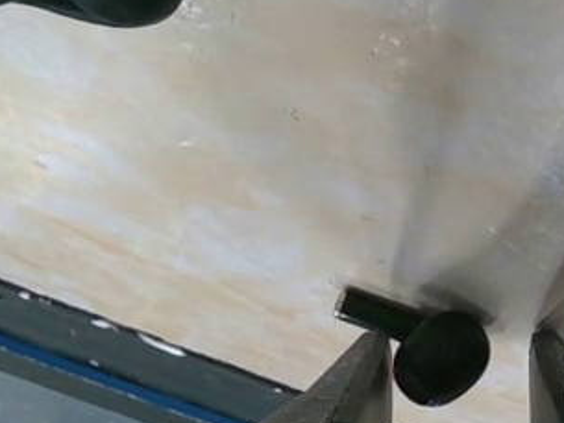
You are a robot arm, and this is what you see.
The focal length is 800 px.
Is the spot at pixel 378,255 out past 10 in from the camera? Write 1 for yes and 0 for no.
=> 0
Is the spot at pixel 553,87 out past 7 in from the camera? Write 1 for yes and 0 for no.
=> 0
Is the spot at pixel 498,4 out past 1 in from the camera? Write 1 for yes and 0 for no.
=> 1
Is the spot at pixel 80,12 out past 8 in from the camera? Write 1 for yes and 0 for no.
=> 0
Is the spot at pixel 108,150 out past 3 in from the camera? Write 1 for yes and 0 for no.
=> 1
